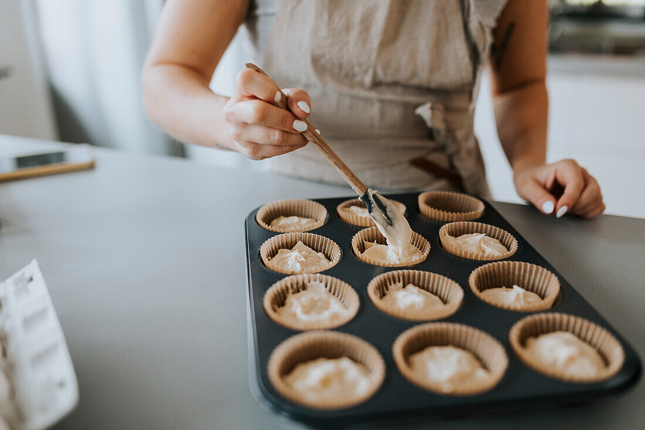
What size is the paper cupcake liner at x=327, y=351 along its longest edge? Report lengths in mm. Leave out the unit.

73

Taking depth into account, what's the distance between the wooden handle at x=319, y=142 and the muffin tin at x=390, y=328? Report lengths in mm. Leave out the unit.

157

